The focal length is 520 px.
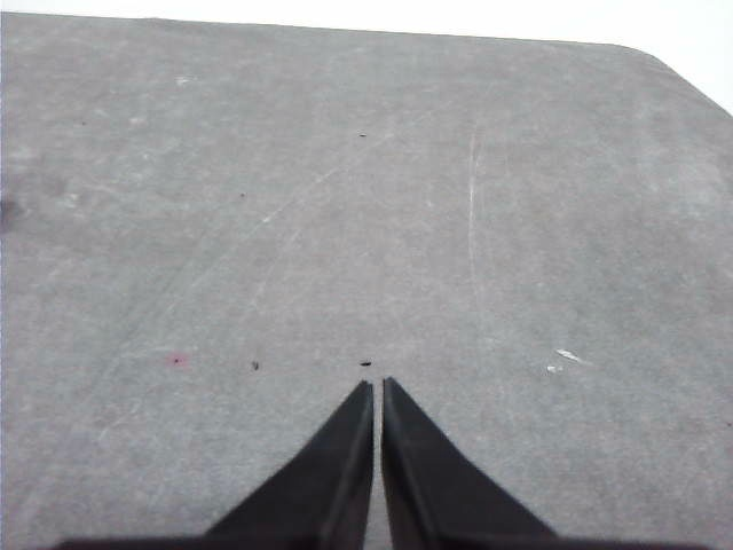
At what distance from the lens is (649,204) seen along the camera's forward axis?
38.2cm

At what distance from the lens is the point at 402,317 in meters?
0.277

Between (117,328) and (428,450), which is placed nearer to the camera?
(428,450)

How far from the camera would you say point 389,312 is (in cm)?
28.0

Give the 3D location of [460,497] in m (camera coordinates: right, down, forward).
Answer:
(0.012, 0.032, 0.075)

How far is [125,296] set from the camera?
276 mm

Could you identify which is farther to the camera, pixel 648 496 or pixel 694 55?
pixel 694 55

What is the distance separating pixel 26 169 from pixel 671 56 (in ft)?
2.350

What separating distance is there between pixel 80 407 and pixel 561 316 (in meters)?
0.240

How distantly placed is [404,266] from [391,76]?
0.306 metres

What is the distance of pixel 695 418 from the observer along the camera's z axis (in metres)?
0.240

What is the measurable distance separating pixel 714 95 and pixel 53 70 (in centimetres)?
74.9

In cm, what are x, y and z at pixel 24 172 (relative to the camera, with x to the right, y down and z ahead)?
(-24.2, -7.0, 35.8)

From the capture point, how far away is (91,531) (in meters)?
0.186

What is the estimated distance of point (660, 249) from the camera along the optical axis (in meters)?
0.340

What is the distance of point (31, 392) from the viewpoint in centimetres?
22.7

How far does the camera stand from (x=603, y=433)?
23.1cm

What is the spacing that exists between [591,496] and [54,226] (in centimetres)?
32.3

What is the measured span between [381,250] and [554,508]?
17.1cm

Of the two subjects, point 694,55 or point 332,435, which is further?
point 694,55

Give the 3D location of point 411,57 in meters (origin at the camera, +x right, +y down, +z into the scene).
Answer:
(0.040, -0.245, 0.590)

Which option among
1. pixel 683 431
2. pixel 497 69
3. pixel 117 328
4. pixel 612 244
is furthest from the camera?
pixel 497 69

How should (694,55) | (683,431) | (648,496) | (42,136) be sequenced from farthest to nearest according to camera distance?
(694,55), (42,136), (683,431), (648,496)
